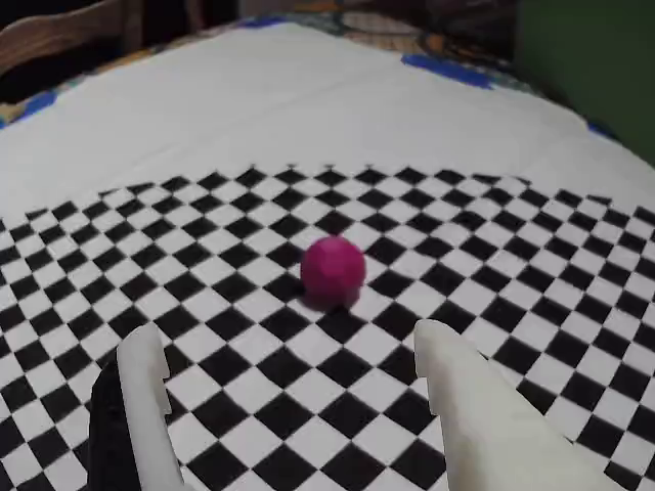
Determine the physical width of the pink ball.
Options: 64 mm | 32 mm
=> 32 mm
